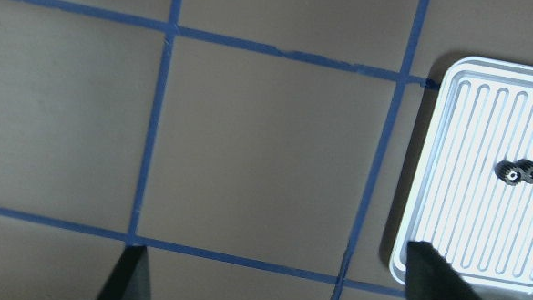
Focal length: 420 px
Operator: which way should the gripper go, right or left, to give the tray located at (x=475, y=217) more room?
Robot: left
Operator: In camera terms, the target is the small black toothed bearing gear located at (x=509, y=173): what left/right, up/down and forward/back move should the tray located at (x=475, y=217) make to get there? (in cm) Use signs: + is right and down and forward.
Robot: 2.5, -5.1, -2.1
